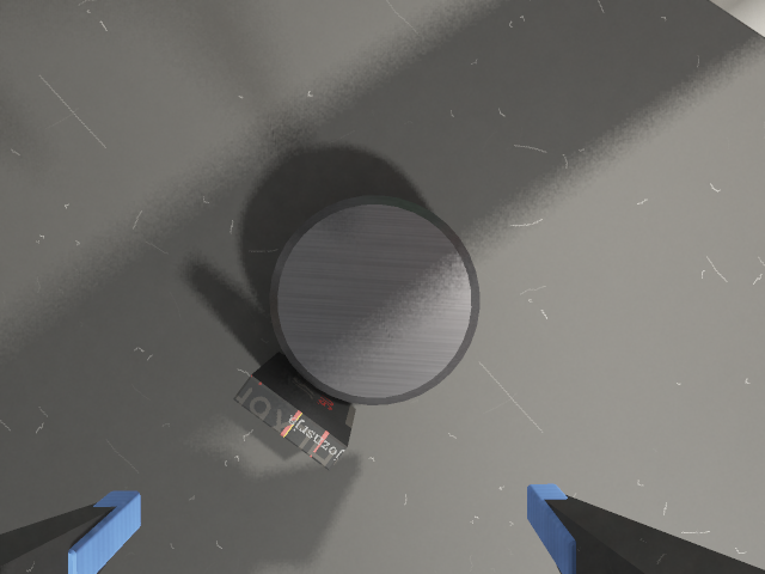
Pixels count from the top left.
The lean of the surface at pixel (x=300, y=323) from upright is 90°.
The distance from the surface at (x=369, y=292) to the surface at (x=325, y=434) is 57 mm.
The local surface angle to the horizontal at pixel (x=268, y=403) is 0°.
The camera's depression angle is 87°.
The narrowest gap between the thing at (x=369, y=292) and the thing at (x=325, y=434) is 4 mm.
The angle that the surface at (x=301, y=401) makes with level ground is 90°.
